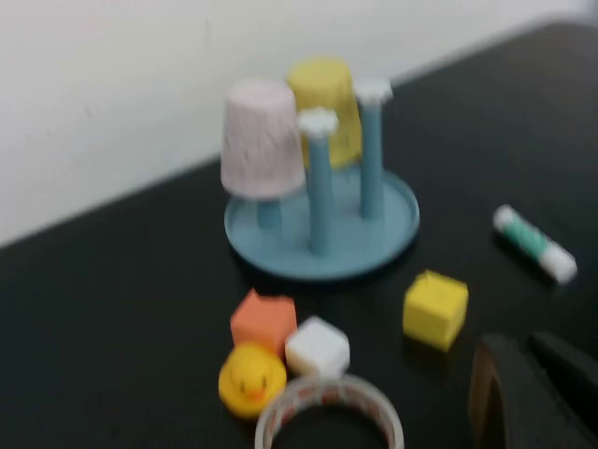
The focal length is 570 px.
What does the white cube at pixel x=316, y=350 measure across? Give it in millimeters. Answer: Around 45 millimeters.
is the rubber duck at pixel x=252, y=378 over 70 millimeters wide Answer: No.
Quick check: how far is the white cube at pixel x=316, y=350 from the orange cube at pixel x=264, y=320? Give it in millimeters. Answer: Around 45 millimeters.
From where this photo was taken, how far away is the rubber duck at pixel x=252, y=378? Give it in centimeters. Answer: Around 38.4 centimeters.
